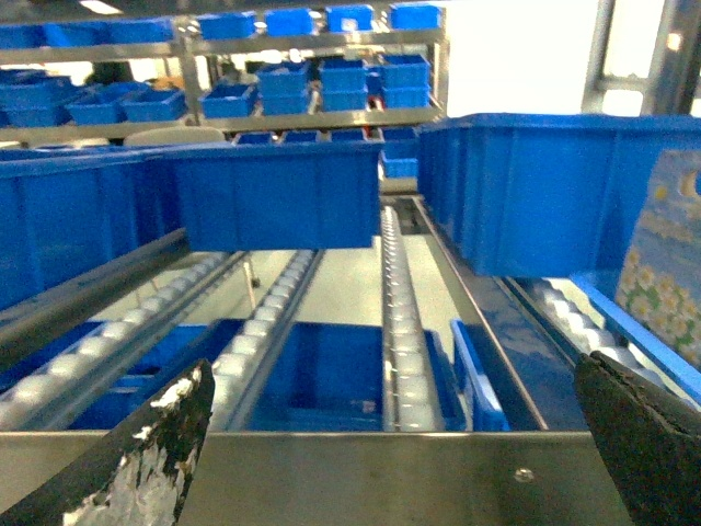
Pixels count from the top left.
farther from camera: the spot at (125,326) than the spot at (333,488)?
yes
farther from camera: the spot at (646,509) than the spot at (69,399)?
no
farther from camera: the rollers at (394,330) than the spot at (664,159)?
yes
farther from camera: the spot at (553,141) than the spot at (52,264)?
no
